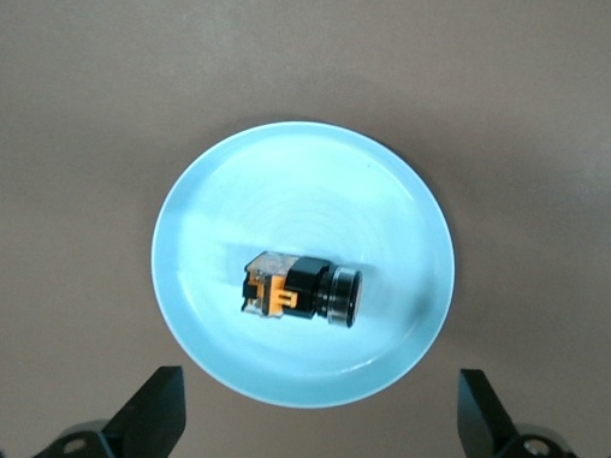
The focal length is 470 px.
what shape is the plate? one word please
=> round
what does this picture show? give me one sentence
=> a light blue plate on a plain brownish-grey surface, holding a small black and orange part with a silver ring near one end, with two dark gripper fingers at the bottom edge.
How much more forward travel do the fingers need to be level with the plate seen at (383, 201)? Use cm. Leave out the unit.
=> 12.4
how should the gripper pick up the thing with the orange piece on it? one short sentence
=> close the fingers gently across the sides of its black middle section and lift it straight up.
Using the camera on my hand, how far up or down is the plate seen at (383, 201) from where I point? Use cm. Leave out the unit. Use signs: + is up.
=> 6.2
